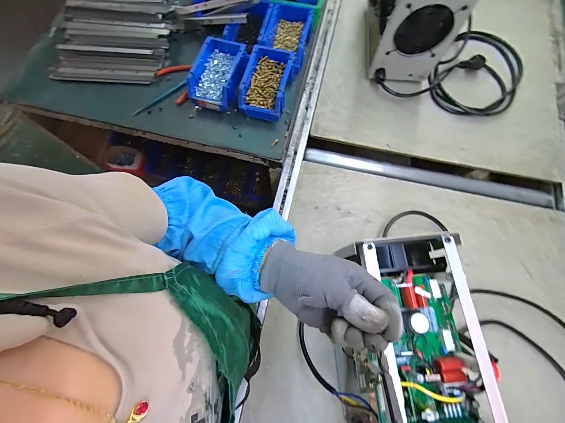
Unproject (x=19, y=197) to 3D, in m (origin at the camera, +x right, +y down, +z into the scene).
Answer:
(-0.172, -0.009, 0.159)

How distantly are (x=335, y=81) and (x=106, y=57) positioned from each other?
2.054 ft

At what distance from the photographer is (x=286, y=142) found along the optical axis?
1.964 feet

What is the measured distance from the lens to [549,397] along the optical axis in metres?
0.45

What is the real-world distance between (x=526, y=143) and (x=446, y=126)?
0.19 meters

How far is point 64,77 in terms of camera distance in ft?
2.17

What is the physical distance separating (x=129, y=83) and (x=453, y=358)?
0.89 m

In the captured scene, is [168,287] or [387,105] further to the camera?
[387,105]

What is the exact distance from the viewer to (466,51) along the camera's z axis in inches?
25.64

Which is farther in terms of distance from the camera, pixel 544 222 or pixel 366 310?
pixel 544 222

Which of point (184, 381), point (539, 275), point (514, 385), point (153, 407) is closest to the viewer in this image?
point (153, 407)

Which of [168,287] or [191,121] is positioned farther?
[191,121]

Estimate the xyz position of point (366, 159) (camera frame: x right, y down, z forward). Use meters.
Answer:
(0.213, -0.131, 0.616)

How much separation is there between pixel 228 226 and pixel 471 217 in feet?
1.80

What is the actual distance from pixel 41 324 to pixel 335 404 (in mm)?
500

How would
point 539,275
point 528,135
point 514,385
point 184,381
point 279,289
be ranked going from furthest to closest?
point 528,135 > point 539,275 > point 514,385 > point 279,289 > point 184,381

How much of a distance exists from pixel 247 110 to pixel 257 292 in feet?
1.50

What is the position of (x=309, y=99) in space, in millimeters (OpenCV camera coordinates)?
(71, -300, 649)

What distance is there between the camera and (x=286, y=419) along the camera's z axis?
0.46 metres

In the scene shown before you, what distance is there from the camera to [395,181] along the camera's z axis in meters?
0.57

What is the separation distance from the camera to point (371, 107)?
642 millimetres

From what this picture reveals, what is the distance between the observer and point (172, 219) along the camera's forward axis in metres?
0.29

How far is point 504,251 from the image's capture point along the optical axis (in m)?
0.53
